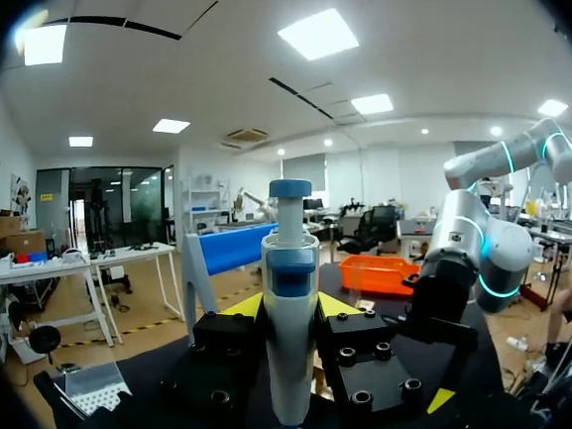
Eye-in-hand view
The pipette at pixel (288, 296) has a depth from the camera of 8 centimeters.
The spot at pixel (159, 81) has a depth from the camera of 185 centimeters.
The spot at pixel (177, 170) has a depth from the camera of 446 centimeters.
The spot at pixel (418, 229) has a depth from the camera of 186 centimeters.
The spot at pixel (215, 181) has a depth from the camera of 506 centimeters.
